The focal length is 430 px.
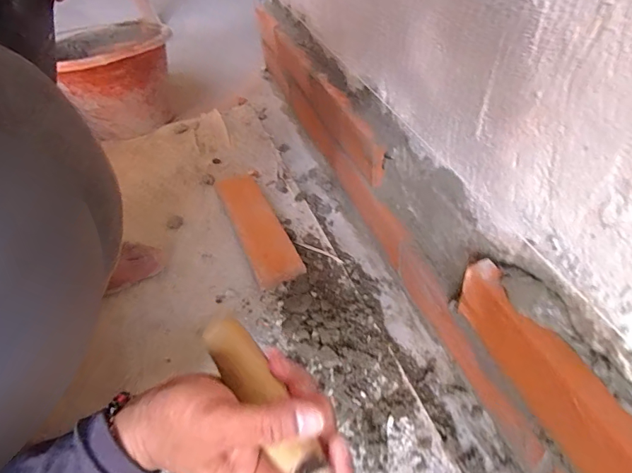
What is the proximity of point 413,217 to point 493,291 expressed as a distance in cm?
18.8

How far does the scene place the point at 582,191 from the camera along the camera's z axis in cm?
25.9

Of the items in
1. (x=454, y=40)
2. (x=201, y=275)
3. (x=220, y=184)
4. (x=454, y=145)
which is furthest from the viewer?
(x=220, y=184)

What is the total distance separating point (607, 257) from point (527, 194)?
0.228 feet

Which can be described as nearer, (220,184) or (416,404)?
(416,404)

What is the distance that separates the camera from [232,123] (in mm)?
832

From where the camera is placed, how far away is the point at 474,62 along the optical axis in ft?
1.04

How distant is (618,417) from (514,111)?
0.20m

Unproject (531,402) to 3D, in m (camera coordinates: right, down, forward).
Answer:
(0.162, 0.125, 0.323)

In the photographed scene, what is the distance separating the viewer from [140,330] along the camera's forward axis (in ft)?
1.64

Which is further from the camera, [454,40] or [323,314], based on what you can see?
[323,314]

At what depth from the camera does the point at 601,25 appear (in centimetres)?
21.7

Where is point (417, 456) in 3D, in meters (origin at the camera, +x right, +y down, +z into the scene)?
(0.088, 0.191, 0.373)

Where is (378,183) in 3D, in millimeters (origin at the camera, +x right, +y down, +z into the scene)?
(78, -66, 534)

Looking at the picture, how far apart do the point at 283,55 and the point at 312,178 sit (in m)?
0.27

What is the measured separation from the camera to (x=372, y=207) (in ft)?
1.79

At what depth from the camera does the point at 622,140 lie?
226mm

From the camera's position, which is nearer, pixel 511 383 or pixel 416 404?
pixel 511 383

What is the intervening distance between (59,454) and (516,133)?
13.69 inches

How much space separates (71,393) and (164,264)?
0.18 m

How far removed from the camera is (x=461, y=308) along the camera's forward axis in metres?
0.38

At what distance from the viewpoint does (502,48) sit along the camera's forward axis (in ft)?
0.94

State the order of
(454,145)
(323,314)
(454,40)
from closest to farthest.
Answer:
1. (454,40)
2. (454,145)
3. (323,314)
